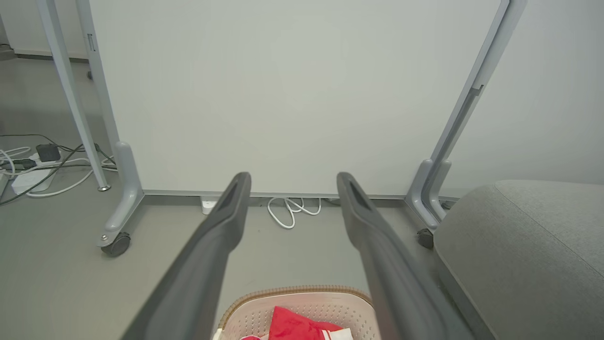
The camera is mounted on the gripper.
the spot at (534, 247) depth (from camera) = 392 millimeters
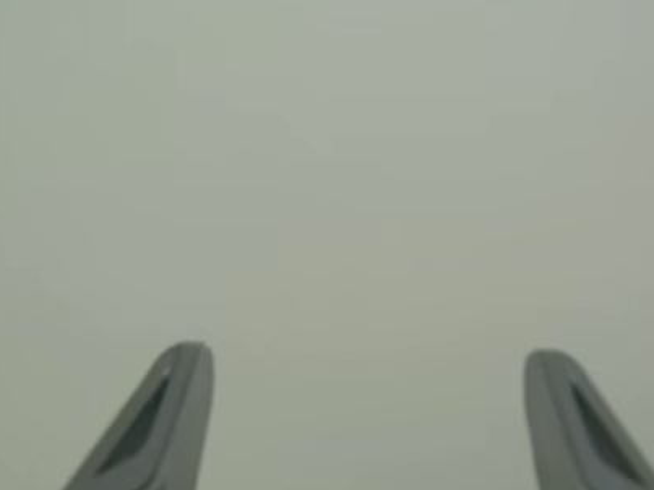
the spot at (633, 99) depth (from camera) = 609 millimeters
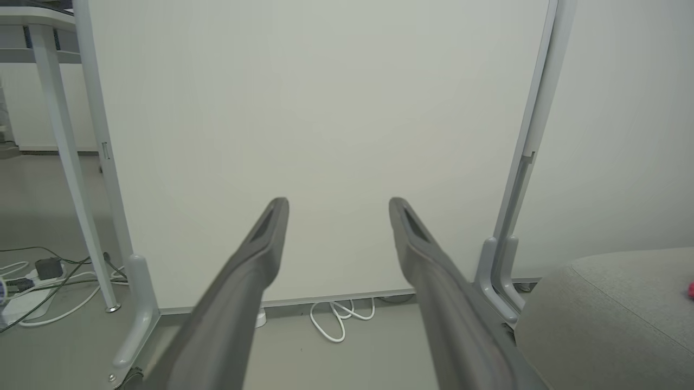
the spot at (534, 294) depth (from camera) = 558 millimeters
